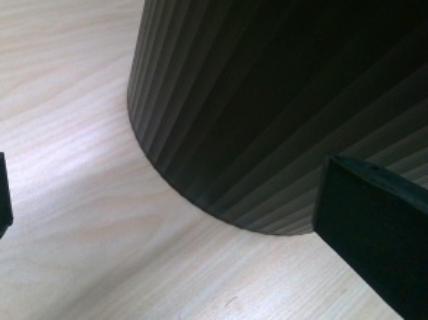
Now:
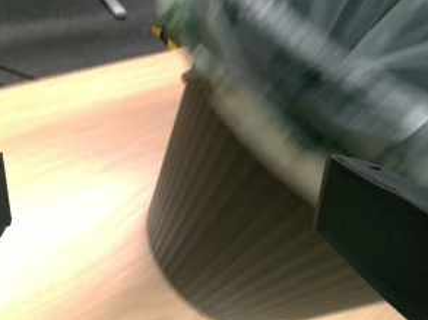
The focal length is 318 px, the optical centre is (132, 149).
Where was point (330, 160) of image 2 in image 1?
on the gripper
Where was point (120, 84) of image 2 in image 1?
out of view
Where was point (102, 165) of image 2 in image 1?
[66, 23]
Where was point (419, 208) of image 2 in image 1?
on the gripper
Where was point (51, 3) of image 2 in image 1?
out of view
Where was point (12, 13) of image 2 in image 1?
out of view
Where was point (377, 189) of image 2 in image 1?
on the gripper
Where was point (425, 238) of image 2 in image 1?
on the gripper
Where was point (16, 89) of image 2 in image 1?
out of view
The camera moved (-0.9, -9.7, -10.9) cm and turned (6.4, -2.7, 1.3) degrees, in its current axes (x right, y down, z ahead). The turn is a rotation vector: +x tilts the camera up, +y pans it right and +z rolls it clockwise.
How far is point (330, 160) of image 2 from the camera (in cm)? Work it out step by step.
Match in image 1: it moves with the camera, so can't triangulate
Depth: about 8.1 cm
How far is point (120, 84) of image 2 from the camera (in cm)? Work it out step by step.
Match in image 1: out of view, so can't triangulate
Depth: about 50.3 cm
